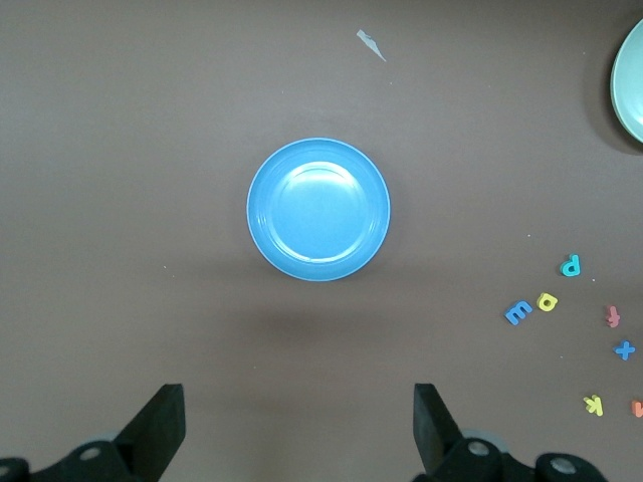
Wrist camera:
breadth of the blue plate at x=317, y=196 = 19.6 cm
